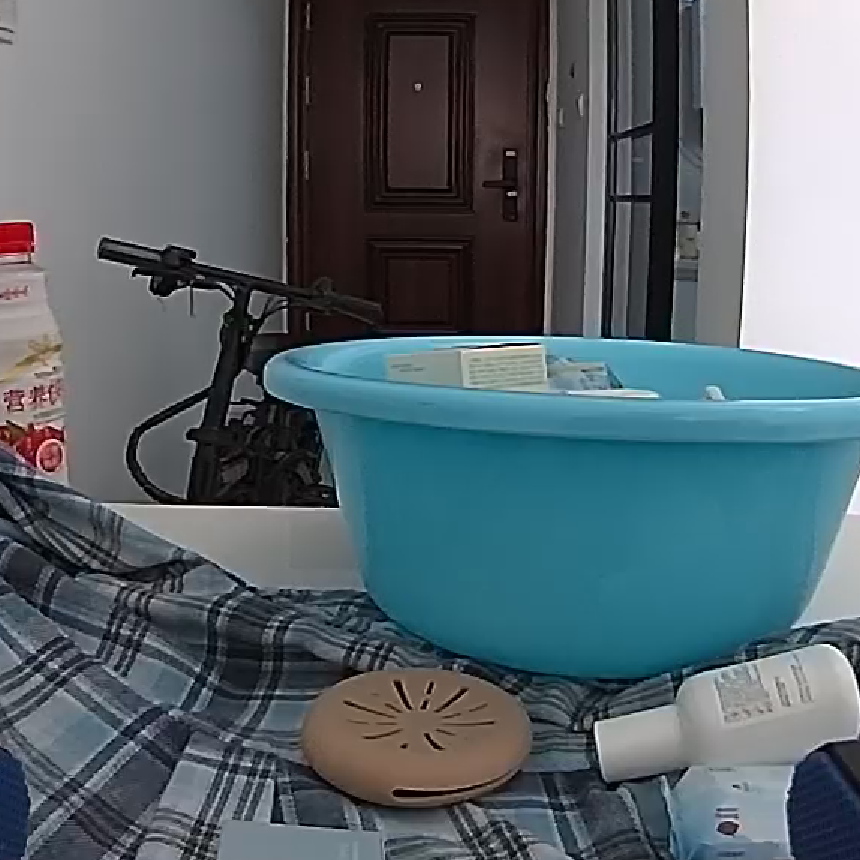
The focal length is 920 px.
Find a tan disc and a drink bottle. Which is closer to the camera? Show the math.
Tan disc: at (415, 734), depth: about 30.6 cm
Drink bottle: at (11, 345), depth: about 45.8 cm
Compare the depths: 30.6 < 45.8
Closer: tan disc
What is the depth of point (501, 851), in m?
0.254
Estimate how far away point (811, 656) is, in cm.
28.2
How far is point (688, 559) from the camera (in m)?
0.321
